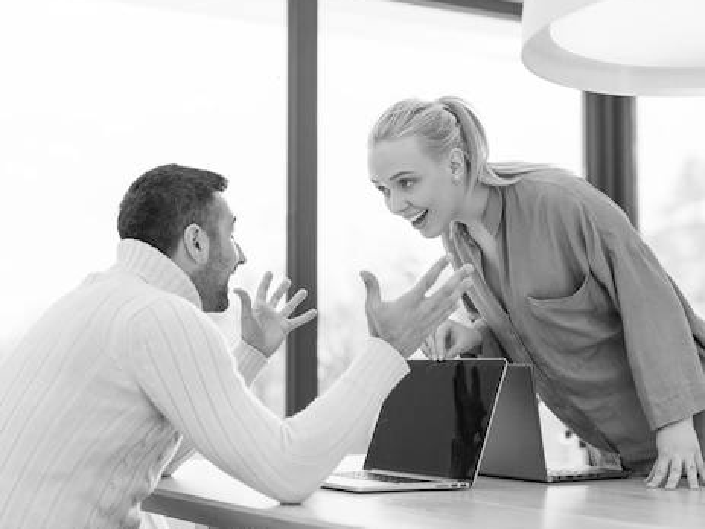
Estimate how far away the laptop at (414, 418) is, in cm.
199.3
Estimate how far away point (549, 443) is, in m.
2.043
